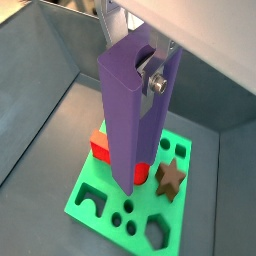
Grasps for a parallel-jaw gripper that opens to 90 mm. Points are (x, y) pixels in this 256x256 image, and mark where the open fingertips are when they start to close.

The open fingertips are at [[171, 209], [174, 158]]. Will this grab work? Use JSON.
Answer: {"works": true}

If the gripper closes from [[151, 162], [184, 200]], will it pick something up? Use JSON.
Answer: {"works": true}

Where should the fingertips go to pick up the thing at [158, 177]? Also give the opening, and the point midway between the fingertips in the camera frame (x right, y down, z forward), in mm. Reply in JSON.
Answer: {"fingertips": [[152, 166], [181, 194]], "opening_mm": 72, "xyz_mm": [89, 83, 331]}

